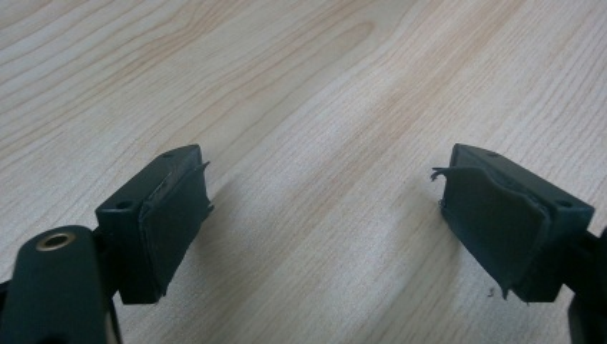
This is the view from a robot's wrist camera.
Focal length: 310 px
Say whether pixel (450, 316) is located less than 20 cm from the camera that shot this. -> Yes
Say whether pixel (510, 199) is located less than 5 cm from the camera that shot this. -> No
Say whether pixel (156, 66) is located less than 6.2 cm from the camera that shot this. -> No
Say whether pixel (445, 49) is located less than 30 cm from the camera that shot this. -> Yes
